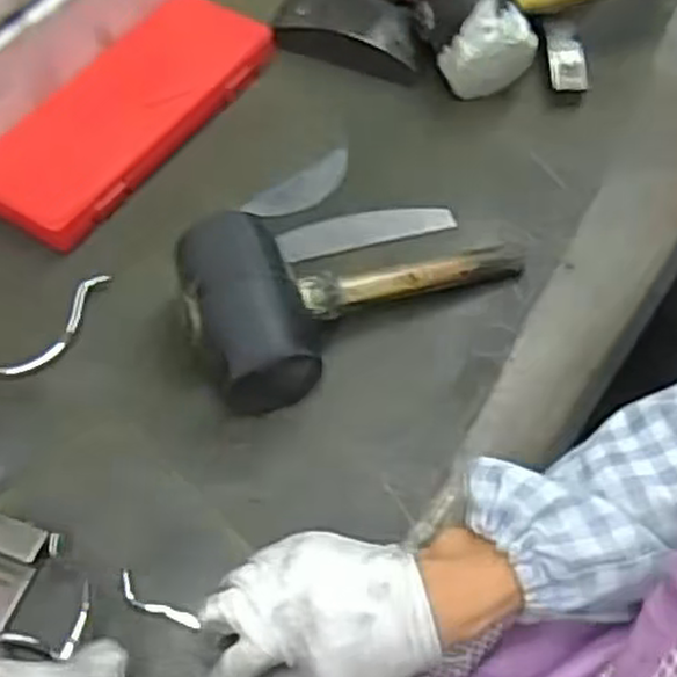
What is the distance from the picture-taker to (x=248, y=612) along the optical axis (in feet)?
1.40

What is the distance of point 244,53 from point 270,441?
33.6cm

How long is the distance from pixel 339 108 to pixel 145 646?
0.44m

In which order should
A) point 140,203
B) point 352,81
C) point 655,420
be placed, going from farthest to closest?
point 352,81 → point 140,203 → point 655,420

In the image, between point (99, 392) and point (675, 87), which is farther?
point (675, 87)

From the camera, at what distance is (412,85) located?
0.72 metres

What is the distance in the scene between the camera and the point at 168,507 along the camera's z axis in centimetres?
50.7

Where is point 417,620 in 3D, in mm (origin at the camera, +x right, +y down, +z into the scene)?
(38, 134, 412)

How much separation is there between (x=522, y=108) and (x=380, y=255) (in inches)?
7.38

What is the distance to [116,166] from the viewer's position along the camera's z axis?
0.64 metres

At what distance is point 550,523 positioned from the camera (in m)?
0.42

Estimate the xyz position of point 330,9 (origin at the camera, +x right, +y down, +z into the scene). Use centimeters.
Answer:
(-0.6, -26.5, 71.7)

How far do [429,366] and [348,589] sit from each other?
197 millimetres

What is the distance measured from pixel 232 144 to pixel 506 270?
232mm

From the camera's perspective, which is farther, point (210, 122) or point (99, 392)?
point (210, 122)

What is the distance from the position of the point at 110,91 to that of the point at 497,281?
331mm

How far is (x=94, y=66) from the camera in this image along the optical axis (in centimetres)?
69.0

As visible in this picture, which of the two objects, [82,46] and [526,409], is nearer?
[526,409]

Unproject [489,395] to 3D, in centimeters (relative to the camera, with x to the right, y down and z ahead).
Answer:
(9.8, 3.8, 57.1)

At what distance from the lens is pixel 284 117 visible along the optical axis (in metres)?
0.70

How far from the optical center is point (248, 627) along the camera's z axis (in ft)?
1.39

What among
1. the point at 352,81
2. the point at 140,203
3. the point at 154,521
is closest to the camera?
the point at 154,521

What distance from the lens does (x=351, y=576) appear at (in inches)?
16.81
